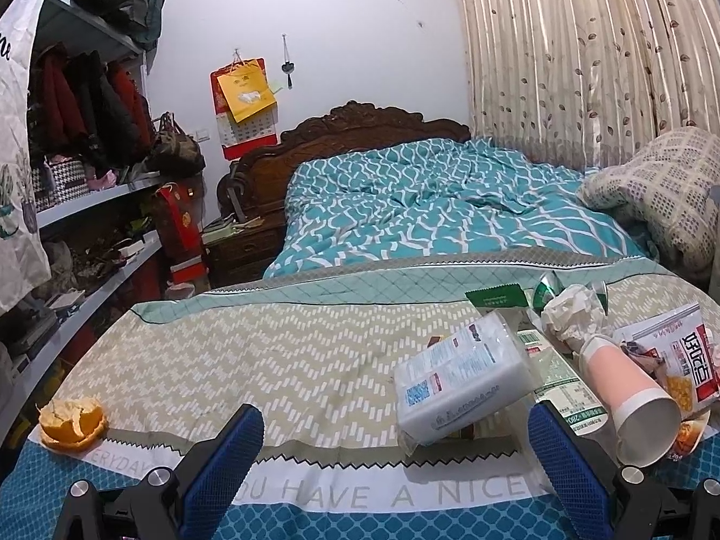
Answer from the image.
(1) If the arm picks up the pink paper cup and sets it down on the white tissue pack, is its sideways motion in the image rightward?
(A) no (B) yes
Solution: A
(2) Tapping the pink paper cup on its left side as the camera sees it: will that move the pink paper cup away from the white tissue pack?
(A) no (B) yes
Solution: B
